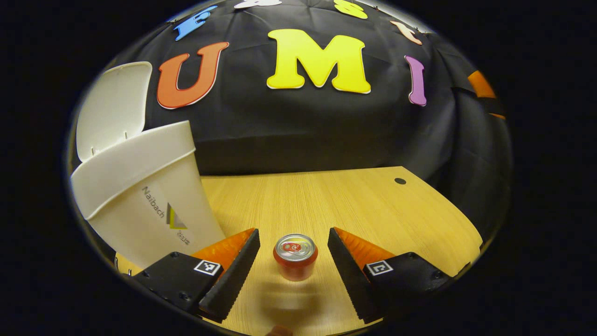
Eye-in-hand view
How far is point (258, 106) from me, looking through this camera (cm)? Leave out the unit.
39.5
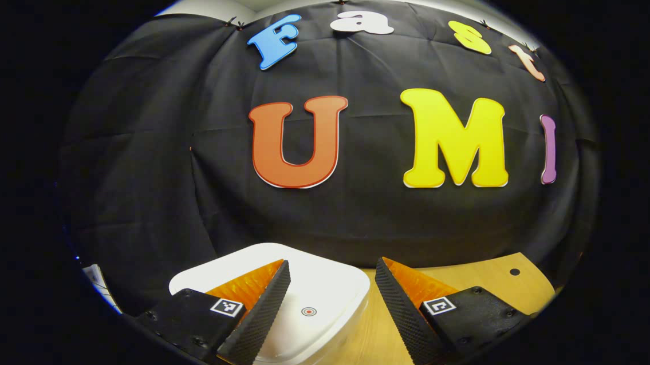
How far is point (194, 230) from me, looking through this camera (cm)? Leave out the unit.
53.4
